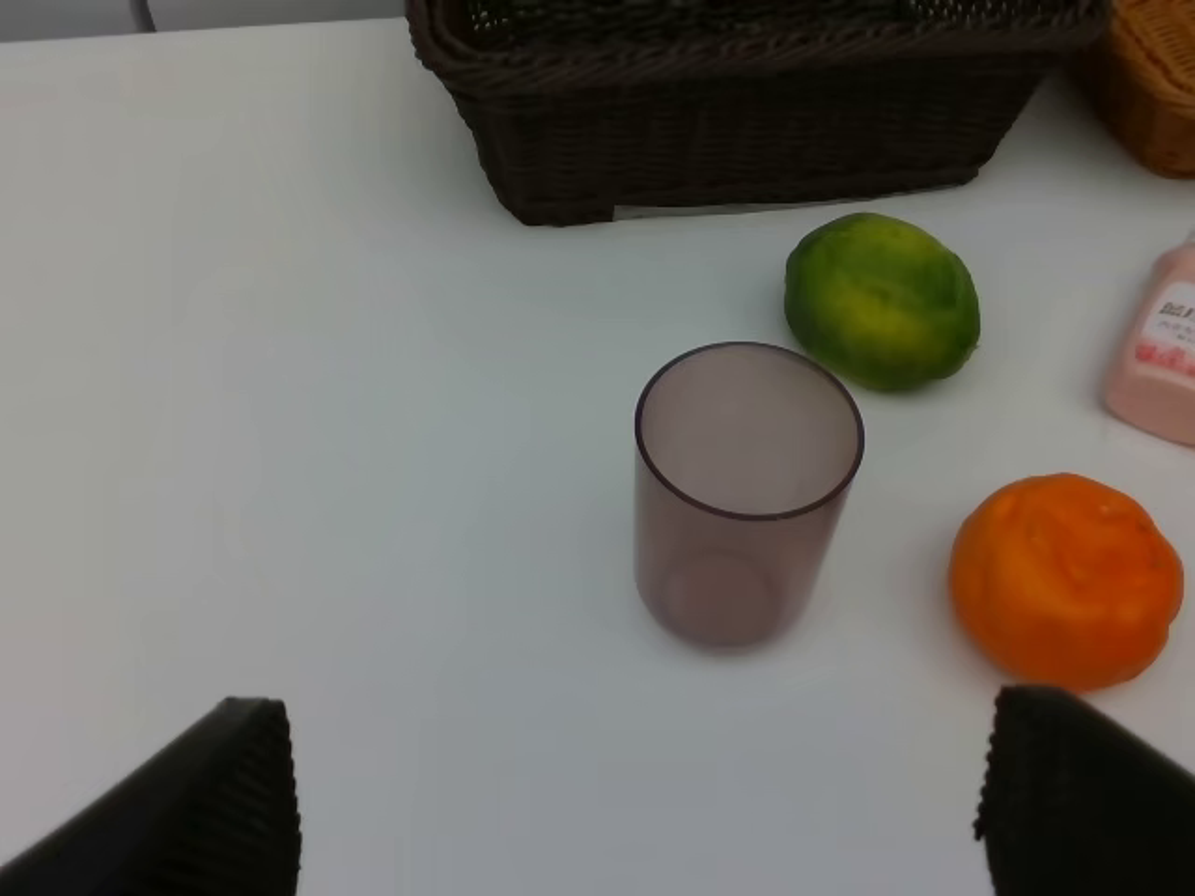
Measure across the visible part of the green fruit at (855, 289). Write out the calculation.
Physical size ≈ 8.0 cm
Edge pixels: (791, 257), (973, 348)
Size in pixels = sqrt((973 - 791)^2 + (348 - 257)^2) = 203 px
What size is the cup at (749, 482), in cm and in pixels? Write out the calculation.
Physical size ≈ 10.1 cm
Edge pixels: (749, 344), (749, 644)
Size in pixels = 644 - 344 = 300 px
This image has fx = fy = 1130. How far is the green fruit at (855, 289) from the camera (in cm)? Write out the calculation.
Depth = focal length * physical size / size in pixels = 1130 * 8.0 / 203 = 44.5 cm
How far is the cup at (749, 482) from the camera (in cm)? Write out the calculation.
Depth = focal length * physical size / size in pixels = 1130 * 10.1 / 300 = 38.0 cm
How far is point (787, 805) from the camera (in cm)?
35.7
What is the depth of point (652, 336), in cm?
48.0
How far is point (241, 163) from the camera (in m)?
0.54
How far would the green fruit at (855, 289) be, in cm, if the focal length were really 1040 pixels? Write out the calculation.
Depth = focal length * physical size / size in pixels = 1040 * 8.0 / 203 = 41.0 cm
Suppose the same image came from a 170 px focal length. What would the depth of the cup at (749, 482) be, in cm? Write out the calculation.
Depth = focal length * physical size / size in pixels = 170 * 10.1 / 300 = 5.7 cm
